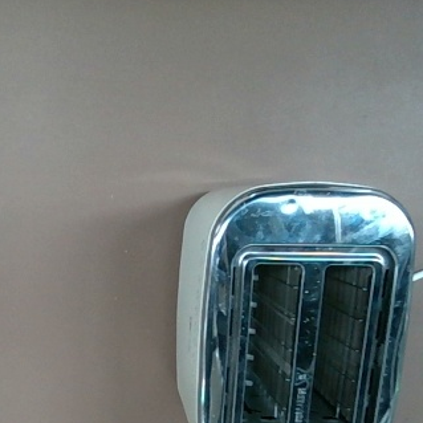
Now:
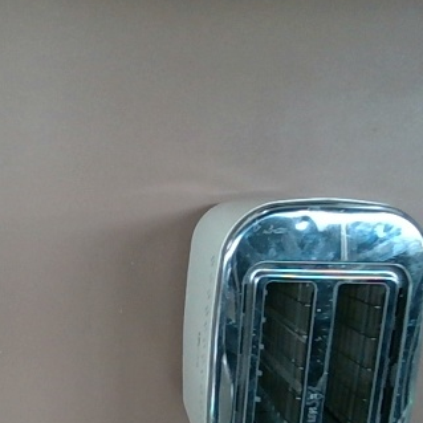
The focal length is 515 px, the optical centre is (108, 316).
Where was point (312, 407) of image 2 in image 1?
[301, 388]
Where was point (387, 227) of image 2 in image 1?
[373, 209]
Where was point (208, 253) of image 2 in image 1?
[199, 238]
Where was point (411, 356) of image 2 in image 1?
[399, 336]
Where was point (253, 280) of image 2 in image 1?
[242, 263]
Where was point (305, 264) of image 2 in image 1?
[293, 246]
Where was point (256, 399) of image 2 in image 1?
[247, 382]
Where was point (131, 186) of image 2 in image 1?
[124, 174]
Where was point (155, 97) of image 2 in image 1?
[147, 86]
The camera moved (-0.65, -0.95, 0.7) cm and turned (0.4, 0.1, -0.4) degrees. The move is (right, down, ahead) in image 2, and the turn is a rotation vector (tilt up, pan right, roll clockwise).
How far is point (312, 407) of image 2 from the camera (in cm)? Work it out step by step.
Match in image 1: (301, 388)
Lens distortion: small
With the camera's turn undone = (301, 388) rotated by (-0.4, -0.1, 0.4) degrees = (300, 393)
Disparity in y = 393 - 407 = -14 px
Pixels from centre = 393 - 316 = 77 px
Depth = (focal length · move down - pixels from centre · move ahead) / disparity = (515 · (-0.95) - 77 · 0.7) / (-14) = (-489.25 - 53.9) / (-14) = -543.15 / (-14) = 38.8 cm
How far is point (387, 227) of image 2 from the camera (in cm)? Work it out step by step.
Match in image 1: (373, 209)
Lens distortion: small
With the camera's turn undone = (373, 209) rotated by (-0.4, -0.1, 0.4) degrees = (372, 215)
Disparity in x = 372 - 387 = -15 px
Pixels from centre = 372 - 108 = 264 px
Depth = (focal length · move right - pixels from centre · move ahead) / disparity = (515 · (-0.65) - 264 · 0.7) / (-15) = (-334.75 - 184.8) / (-15) = -519.55 / (-15) = 34.6 cm
